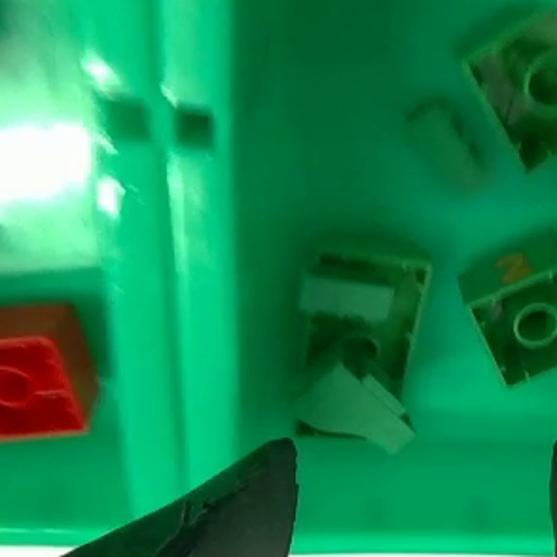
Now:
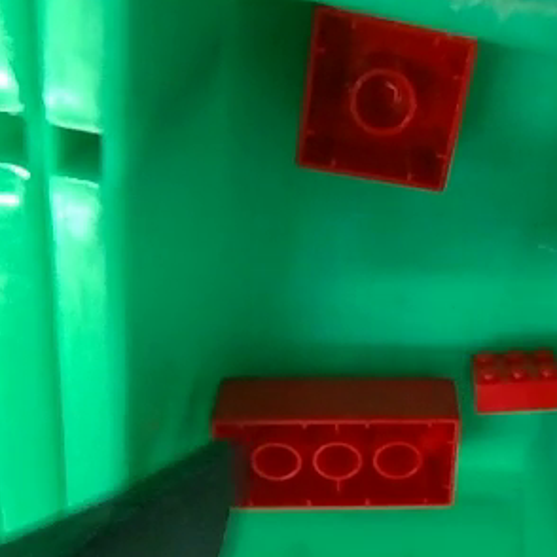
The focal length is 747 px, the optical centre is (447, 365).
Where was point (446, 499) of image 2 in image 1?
[76, 424]
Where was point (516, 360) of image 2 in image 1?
hidden
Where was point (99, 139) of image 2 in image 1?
moved
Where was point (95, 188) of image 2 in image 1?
moved
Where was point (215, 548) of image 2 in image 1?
on the gripper
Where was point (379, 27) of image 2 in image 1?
out of view
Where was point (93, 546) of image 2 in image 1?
on the gripper
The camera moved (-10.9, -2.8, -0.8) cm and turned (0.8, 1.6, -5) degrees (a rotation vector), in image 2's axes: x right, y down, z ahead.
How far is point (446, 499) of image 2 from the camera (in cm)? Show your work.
Same point in image 1: (76, 424)
Lens distortion: small
Without the rotation = (76, 424) rotated by (-0.8, -1.6, 5) degrees = (45, 401)
Shift in x = 45 − 446 = -401 px
Pixels from centre = 45 − 447 = -402 px
Depth = (focal length × move right − pixels from centre × move ahead) / shift = (747 × (-10.9) − (-402) × (-0.8)) / (-401) = (-8142.3 − 321.6) / (-401) = -8463.9 / (-401) = 21.1 cm
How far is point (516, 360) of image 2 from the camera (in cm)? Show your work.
Same point in image 1: hidden, so can't triangulate
Depth ≈ 20.7 cm
